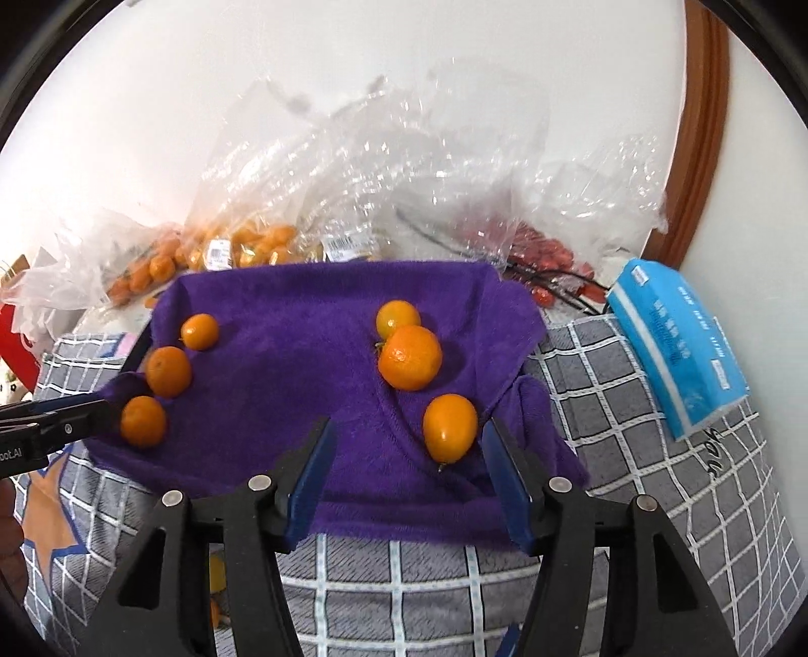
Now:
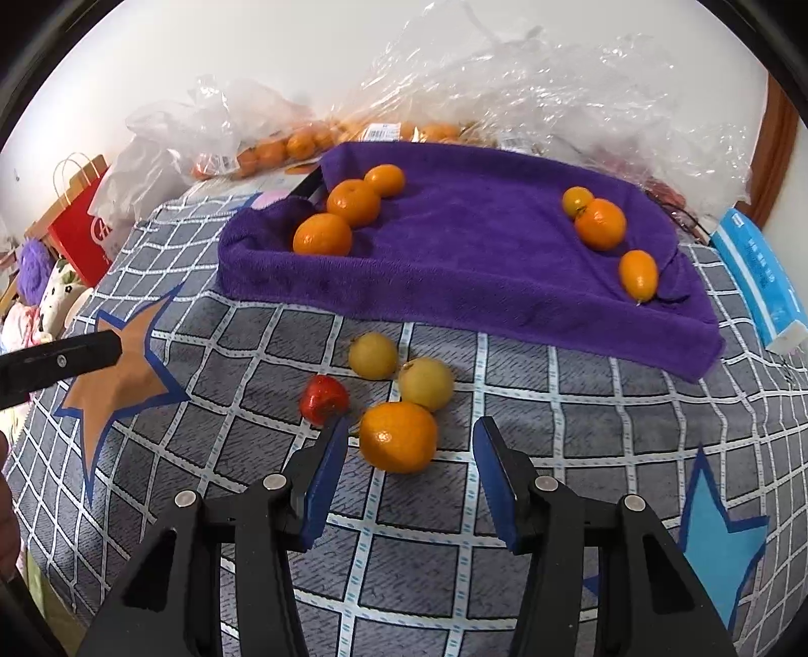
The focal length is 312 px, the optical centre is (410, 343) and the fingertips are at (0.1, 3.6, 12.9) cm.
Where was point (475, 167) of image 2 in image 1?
[296, 287]
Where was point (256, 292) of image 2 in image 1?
[112, 467]
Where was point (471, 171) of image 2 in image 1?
[293, 293]
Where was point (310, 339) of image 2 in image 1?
[146, 515]
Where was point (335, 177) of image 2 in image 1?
[161, 331]
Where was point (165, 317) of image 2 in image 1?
[66, 477]
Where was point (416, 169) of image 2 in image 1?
[238, 301]
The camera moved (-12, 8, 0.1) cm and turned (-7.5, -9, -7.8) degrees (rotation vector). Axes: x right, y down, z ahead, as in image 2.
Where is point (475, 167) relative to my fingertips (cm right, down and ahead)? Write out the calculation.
Same point in image 1: (296, 287)
Lens distortion: too large to triangulate
Depth by eye ≈ 27.1 cm
Right of the camera ≈ 6.5 cm
Down from the camera ≈ -17.6 cm
From the fingertips = (right, down, depth) - fingertips = (6.5, -17.6, 27.1) - (0.1, 3.6, 12.9) = (6.4, -21.2, 14.2) cm
Would the fingertips close on that exact spot? no
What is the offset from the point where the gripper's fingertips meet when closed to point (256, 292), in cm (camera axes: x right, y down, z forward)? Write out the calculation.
Same point in image 1: (112, 467)
Lens distortion: too large to triangulate
Depth by eye ≈ 18.8 cm
Right of the camera ≈ -10.2 cm
Down from the camera ≈ -3.4 cm
From the fingertips = (right, down, depth) - fingertips = (-10.2, -3.4, 18.8) - (0.1, 3.6, 12.9) = (-10.3, -7.0, 5.9) cm
Would the fingertips close on that exact spot? no
